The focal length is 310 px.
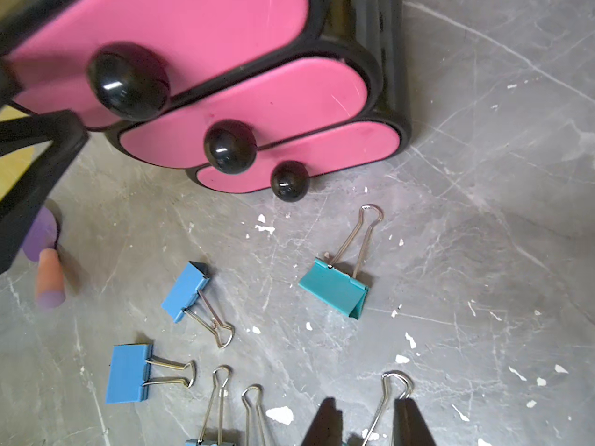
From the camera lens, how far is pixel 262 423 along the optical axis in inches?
10.34

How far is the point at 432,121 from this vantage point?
235mm

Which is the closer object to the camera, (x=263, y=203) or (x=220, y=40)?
(x=220, y=40)

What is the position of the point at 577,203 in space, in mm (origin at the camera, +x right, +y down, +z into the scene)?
(175, -12, 167)

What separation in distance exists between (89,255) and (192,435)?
272mm

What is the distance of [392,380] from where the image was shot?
0.689 feet

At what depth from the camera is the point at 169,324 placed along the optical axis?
35.2 centimetres

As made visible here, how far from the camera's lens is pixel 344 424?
225 mm

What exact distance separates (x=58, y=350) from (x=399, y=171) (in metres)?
0.468

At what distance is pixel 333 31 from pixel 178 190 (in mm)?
289

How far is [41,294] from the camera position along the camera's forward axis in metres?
0.430

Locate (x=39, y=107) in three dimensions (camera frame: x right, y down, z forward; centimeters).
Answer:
(-13.4, -5.7, 20.3)

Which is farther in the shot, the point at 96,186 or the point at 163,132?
the point at 96,186

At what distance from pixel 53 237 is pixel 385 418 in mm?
518

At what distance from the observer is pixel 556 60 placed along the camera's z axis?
19.2 cm

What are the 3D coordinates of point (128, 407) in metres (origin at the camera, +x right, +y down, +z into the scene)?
(-0.167, 0.178, 0.358)

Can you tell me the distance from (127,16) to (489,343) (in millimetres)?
242

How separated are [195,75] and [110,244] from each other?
338 millimetres

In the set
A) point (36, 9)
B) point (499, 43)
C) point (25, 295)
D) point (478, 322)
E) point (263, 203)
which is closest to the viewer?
point (36, 9)

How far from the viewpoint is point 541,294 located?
0.168 metres

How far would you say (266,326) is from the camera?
0.282 meters

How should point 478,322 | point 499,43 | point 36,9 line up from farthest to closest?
point 499,43
point 478,322
point 36,9

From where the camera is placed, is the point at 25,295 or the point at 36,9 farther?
the point at 25,295
